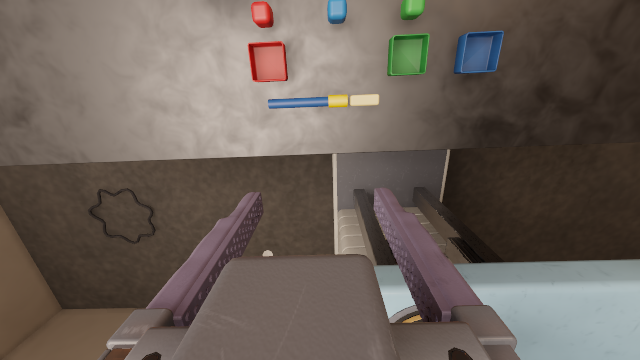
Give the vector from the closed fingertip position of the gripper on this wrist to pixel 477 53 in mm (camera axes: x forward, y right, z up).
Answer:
(301, 323, 273)

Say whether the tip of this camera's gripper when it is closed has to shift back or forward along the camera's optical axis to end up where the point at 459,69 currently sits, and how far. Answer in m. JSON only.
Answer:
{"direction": "forward", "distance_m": 0.293}

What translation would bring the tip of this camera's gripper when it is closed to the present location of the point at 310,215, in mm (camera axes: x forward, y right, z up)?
(1296, -59, -211)

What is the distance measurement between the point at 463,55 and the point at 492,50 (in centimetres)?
7.0

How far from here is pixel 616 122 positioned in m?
0.516

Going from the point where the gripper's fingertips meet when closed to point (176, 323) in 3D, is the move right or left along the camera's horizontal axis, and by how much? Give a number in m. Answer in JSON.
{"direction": "left", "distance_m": 0.044}

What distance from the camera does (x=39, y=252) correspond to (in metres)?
1.600

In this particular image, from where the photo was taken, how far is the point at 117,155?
0.561m

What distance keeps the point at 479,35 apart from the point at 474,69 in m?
0.061

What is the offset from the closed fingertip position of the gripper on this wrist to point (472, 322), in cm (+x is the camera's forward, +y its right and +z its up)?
(-10.3, 4.5, -2.5)

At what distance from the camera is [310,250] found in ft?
5.115

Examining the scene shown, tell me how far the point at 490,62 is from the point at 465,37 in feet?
0.270

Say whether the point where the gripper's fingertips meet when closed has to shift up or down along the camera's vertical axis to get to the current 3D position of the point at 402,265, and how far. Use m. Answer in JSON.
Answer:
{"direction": "down", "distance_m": 0.025}

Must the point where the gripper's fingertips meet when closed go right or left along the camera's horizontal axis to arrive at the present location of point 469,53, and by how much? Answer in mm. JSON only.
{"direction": "right", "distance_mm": 307}

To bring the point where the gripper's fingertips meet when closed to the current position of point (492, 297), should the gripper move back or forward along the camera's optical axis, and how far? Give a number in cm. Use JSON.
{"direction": "forward", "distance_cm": 10.6}

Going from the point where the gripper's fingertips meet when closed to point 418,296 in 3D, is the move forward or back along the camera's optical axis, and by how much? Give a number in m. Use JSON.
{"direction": "back", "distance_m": 0.079}

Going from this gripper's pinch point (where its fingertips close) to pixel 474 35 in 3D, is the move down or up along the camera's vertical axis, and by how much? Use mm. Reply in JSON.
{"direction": "up", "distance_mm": 298}

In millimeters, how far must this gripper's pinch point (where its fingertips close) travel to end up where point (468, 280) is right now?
242

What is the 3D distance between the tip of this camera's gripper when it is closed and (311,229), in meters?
1.369

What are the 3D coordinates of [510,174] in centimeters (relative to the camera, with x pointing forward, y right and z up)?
(134.7, 111.5, 3.2)
